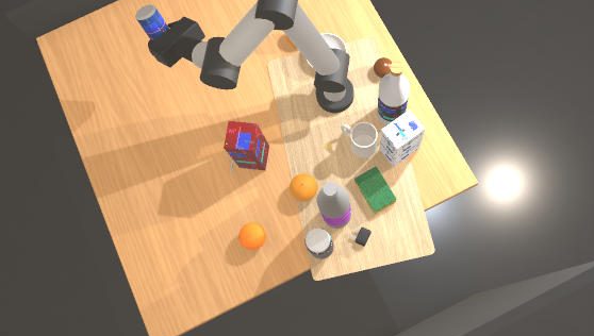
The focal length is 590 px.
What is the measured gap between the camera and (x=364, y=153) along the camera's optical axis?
60.24 inches

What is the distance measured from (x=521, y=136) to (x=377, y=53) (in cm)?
108.4

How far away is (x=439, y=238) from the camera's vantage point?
2365mm

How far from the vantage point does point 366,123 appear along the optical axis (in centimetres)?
149.7

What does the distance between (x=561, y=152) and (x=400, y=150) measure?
50.50 inches

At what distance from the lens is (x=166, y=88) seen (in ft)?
5.552

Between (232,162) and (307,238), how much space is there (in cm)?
34.2

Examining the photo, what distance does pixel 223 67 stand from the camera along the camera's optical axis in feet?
4.001

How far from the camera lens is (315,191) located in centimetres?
151.8

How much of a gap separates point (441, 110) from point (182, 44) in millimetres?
1478

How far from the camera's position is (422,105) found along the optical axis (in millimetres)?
1593

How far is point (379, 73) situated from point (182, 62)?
572mm

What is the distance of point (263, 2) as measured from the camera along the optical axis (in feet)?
3.745

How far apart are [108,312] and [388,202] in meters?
1.463

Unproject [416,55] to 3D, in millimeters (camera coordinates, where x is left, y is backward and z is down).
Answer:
(-534, -2580, -501)

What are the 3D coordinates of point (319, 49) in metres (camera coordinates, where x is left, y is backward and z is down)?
(-0.052, -1.321, -0.269)

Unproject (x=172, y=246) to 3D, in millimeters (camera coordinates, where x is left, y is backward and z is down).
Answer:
(327, -1571, 206)

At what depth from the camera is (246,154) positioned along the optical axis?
1.457 metres
